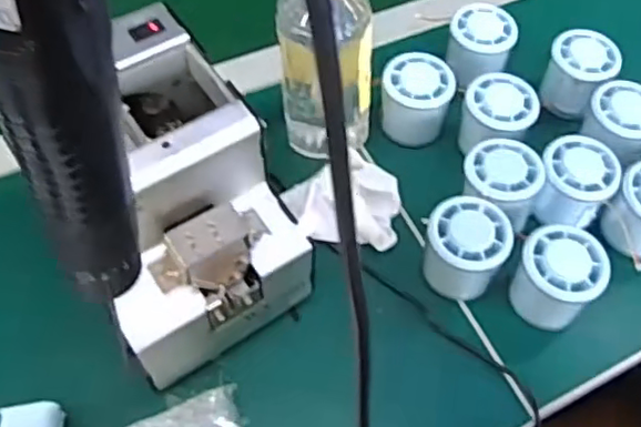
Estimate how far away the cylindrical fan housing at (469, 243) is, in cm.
49.1
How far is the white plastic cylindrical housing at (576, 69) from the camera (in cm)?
58.8
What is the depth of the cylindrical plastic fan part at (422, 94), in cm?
57.0
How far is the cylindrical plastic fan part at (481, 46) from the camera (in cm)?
60.1
